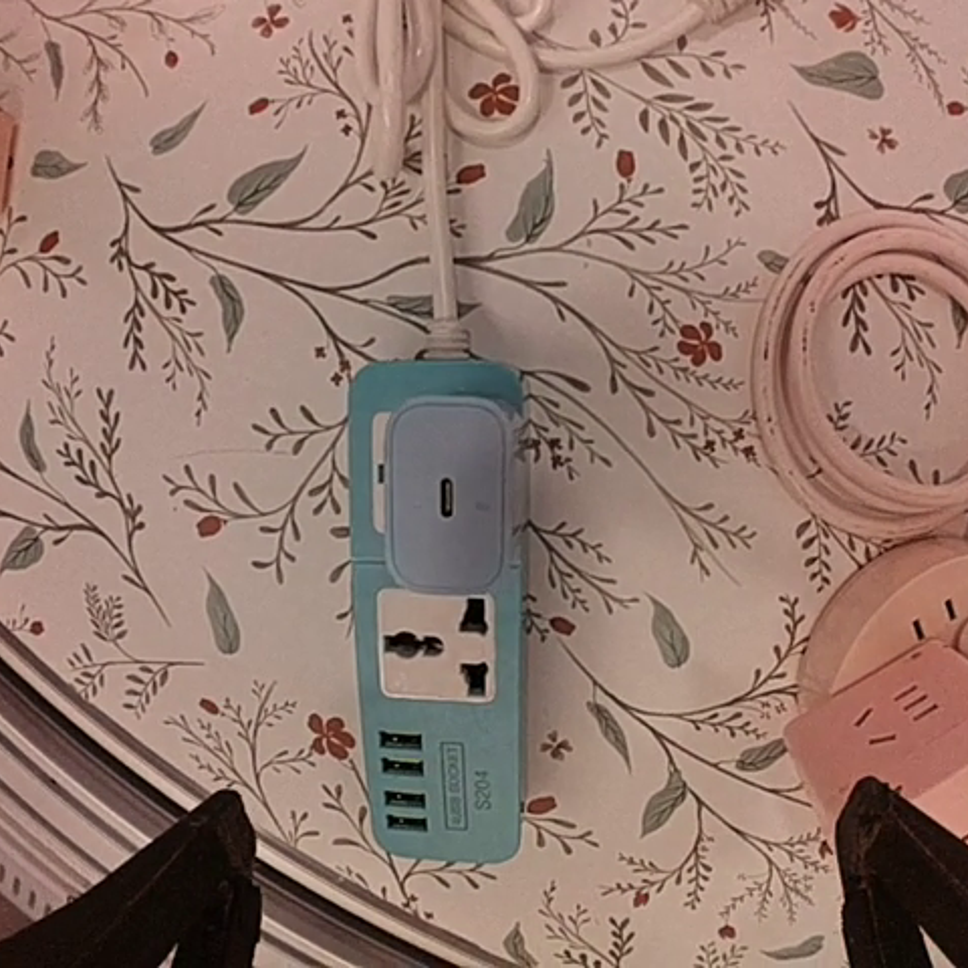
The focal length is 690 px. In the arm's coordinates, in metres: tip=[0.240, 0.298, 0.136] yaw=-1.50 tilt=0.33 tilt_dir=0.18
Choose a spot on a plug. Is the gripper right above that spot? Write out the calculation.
Plug: pixel (930, 727)
Going straight down, the gripper lands at: (556, 603)
Gap right in the picture ≈ 0.099 m
Gap up in the picture ≈ -0.020 m
Picture right, in the arm's axes = (cos(yaw), sin(yaw)) = (cos(-1.50), sin(-1.50)) = (0.071, -0.997)
Picture up, in the arm's axes = (-sin(yaw), cos(yaw)) = (0.997, 0.071)
Move = gap right · picture right + gap up · picture up = 0.099 · (0.071, -0.997) + (-0.020) · (0.997, 0.071) = (-0.013, -0.100) m
New position = tip + move = (0.240, 0.298) + (-0.013, -0.100) = (0.227, 0.198) m
Length of the move = √((-0.013)² + (-0.100)²) = 0.101 m
Lined up (within 0.02 m)? 0.101 ≥ 0.02, so no
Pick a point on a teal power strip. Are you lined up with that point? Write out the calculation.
Teal power strip: pixel (442, 751)
Going straight down, the gripper lands at: (556, 603)
Gap right in the picture ≈ -0.035 m
Gap up in the picture ≈ -0.039 m
Picture right, in the arm's axes = (cos(yaw), sin(yaw)) = (cos(-1.50), sin(-1.50)) = (0.071, -0.997)
Picture up, in the arm's axes = (-sin(yaw), cos(yaw)) = (0.997, 0.071)
Move = gap right · picture right + gap up · picture up = -0.035 · (0.071, -0.997) + (-0.039) · (0.997, 0.071) = (-0.041, 0.032) m
New position = tip + move = (0.240, 0.298) + (-0.041, 0.032) = (0.199, 0.330) m
Length of the move = √((-0.041)² + 0.032²) = 0.052 m
Lined up (within 0.02 m)? 0.052 ≥ 0.02, so no
